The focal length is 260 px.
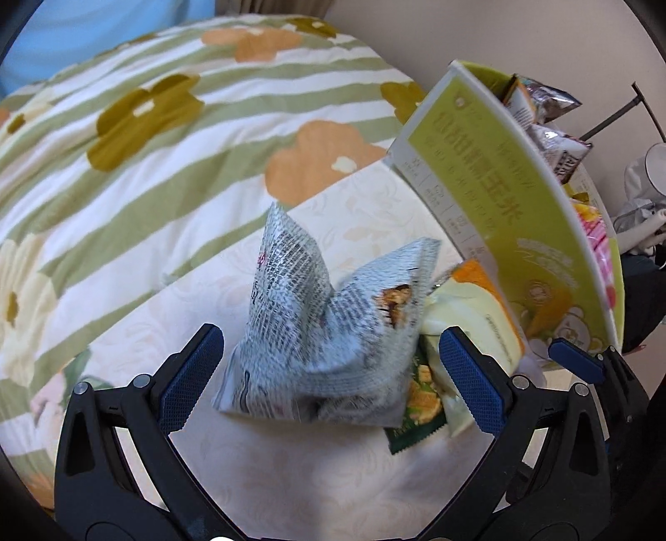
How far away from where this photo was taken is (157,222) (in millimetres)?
311

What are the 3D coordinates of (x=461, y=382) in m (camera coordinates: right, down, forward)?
(0.050, 0.049, 0.082)

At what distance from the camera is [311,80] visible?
0.555m

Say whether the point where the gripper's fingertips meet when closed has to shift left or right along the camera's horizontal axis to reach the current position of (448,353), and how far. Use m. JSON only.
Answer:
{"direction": "right", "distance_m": 0.049}

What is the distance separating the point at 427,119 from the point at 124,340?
11.22 inches

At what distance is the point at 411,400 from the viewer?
156 mm

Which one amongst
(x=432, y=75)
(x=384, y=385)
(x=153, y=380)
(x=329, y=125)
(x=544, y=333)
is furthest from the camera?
(x=432, y=75)

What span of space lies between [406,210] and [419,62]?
91.8 centimetres

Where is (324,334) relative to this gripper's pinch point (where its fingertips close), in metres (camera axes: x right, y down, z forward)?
(-0.003, -0.004, -0.032)

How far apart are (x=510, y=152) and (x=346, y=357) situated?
0.172 metres

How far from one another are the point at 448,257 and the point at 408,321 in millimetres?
145

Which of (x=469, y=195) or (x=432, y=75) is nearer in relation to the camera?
(x=469, y=195)

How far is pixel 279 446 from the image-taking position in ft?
0.418

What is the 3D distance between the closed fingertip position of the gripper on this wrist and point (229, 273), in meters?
0.082

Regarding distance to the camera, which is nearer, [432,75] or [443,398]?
[443,398]

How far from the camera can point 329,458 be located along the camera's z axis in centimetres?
13.3

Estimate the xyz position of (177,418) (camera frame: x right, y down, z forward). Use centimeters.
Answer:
(-5.1, 5.4, 6.1)

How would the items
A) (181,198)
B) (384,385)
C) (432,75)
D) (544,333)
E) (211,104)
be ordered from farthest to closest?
(432,75) > (211,104) > (181,198) > (544,333) > (384,385)

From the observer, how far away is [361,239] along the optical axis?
0.677ft

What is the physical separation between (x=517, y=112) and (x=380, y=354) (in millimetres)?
261

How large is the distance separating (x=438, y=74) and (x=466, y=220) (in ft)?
2.880

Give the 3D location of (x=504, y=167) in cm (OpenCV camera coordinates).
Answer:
(12.7, -6.6, 15.1)

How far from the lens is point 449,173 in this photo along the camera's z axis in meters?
0.198

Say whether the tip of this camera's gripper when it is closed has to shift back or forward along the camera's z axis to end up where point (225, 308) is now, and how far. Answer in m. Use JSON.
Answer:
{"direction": "forward", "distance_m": 0.024}

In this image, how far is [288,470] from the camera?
0.399 feet

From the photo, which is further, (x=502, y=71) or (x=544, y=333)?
(x=502, y=71)

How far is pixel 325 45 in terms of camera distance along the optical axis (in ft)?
2.094
